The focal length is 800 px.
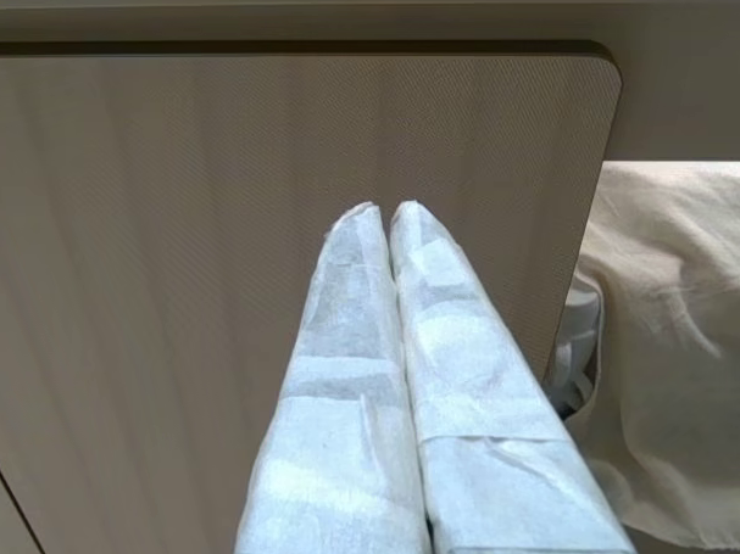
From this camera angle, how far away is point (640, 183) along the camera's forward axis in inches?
28.18

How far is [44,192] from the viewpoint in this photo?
425 mm

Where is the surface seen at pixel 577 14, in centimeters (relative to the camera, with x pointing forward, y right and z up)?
(37.6, 9.6, 12.3)

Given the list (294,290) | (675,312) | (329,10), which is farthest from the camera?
(675,312)

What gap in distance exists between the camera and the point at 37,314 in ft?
1.62

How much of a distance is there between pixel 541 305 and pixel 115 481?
1.211ft

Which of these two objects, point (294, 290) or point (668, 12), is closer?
point (668, 12)

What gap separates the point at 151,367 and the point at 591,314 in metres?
0.37

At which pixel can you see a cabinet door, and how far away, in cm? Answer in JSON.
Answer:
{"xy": [146, 313], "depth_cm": 49.2}

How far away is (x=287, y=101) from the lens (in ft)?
1.28

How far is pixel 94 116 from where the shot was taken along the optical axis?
0.39 m

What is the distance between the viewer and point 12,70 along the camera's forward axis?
1.229ft

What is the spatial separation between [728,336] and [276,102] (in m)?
0.49

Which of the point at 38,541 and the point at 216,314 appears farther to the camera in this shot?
the point at 38,541

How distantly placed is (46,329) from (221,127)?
201 millimetres

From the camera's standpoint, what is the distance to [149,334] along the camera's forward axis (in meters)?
0.51

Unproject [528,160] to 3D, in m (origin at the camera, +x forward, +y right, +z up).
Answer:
(0.418, 0.082, 0.061)

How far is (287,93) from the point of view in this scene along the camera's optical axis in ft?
1.27
